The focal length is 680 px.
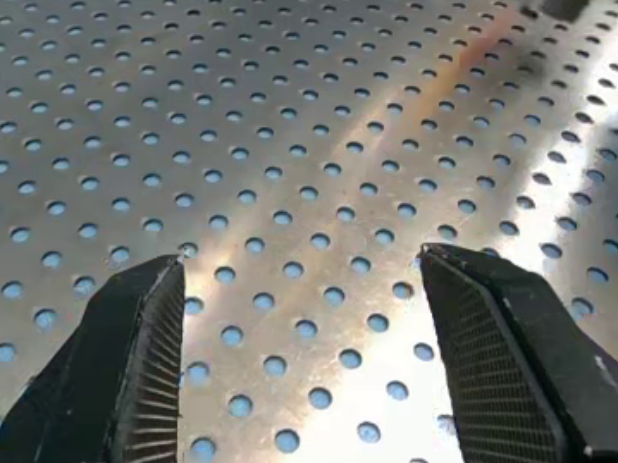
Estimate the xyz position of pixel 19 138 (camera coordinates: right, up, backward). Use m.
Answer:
(-0.109, 0.035, -0.244)

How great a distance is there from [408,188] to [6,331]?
5.59 inches

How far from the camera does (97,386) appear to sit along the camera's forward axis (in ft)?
0.229

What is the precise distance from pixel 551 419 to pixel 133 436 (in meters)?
0.041

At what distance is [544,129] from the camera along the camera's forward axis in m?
0.277

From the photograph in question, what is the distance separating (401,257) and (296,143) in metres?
0.062

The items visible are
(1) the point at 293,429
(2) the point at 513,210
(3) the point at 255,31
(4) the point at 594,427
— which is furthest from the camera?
(3) the point at 255,31

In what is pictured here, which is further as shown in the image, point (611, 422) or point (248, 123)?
point (248, 123)

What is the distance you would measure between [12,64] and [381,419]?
0.670 ft

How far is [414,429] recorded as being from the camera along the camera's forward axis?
18.5 cm

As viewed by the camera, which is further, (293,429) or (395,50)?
(395,50)

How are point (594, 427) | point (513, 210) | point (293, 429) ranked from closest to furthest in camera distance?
point (594, 427) < point (293, 429) < point (513, 210)

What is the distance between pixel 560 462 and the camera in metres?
0.067

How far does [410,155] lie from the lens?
0.847 feet

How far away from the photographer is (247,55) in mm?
288

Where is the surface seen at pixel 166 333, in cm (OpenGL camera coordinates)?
(-1.9, -1.4, -9.0)

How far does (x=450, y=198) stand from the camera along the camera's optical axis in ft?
0.805

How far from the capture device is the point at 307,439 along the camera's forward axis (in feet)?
0.589

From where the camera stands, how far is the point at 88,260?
0.690ft

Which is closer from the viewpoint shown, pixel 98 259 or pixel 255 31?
pixel 98 259

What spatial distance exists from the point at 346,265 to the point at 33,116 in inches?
5.33

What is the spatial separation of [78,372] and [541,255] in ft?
0.625

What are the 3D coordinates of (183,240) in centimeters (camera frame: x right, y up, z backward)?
(-4.1, -0.3, -22.0)
